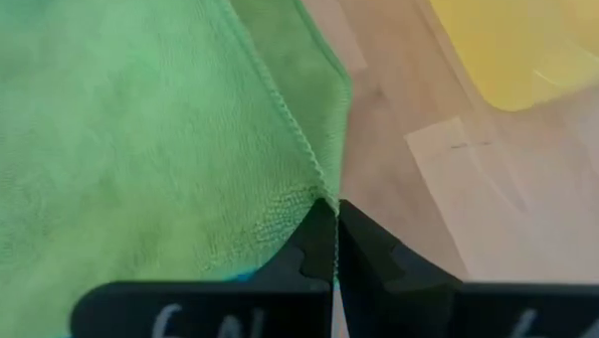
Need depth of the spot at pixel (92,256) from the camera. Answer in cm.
15.8cm
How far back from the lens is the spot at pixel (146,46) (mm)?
180mm
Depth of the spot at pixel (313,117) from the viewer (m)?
0.183m
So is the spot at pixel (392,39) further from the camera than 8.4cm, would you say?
Yes
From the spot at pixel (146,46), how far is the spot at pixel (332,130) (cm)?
11.3cm
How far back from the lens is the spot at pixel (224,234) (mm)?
160mm
